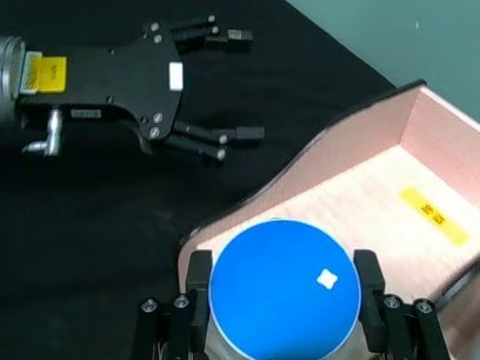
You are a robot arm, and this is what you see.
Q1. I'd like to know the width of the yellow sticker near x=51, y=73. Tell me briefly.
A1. The yellow sticker near x=51, y=73 is roughly 2.2 centimeters across.

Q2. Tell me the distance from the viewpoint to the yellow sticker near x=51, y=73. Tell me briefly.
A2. Looking through the camera, the yellow sticker near x=51, y=73 is about 28.1 centimeters away.

